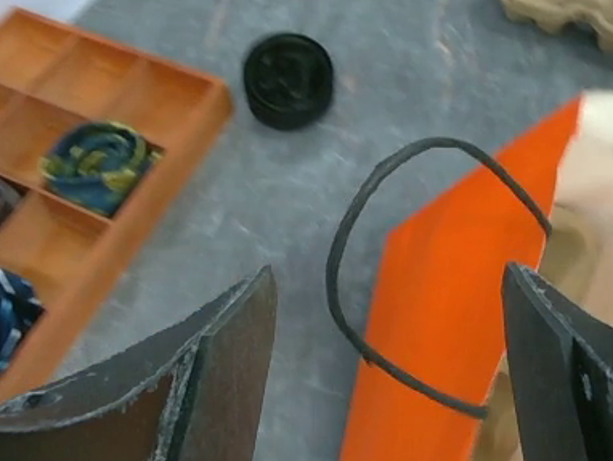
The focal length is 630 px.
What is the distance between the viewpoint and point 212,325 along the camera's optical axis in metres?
0.11

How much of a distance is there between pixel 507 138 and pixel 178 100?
1.113 ft

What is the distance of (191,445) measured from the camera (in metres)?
0.09

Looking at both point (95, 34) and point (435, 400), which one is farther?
point (95, 34)

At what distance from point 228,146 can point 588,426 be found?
58.2 centimetres

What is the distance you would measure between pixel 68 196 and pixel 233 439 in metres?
0.50

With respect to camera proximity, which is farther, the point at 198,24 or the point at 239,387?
the point at 198,24

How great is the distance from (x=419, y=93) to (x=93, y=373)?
1.947ft

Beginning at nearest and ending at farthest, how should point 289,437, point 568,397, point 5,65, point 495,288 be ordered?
point 568,397
point 495,288
point 289,437
point 5,65

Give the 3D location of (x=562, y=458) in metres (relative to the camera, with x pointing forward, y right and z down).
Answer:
(0.094, 0.039, 0.035)

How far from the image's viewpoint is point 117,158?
1.915 feet

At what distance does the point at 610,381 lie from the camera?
76mm

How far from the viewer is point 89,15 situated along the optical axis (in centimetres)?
75.4

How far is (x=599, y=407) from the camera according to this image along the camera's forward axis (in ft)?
0.25

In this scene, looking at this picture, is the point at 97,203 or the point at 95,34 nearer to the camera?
the point at 97,203

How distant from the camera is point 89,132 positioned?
1.945 feet

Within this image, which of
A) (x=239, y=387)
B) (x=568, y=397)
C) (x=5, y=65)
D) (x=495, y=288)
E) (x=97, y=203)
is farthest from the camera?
(x=5, y=65)

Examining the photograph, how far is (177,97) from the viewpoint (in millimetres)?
669

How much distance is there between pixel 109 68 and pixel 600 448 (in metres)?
0.69

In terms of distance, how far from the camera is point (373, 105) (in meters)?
0.64

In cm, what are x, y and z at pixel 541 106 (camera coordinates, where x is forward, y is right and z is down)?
(61.9, 24.2, -12.7)

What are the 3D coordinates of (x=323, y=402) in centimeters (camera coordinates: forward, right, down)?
(51.2, 1.5, 13.7)
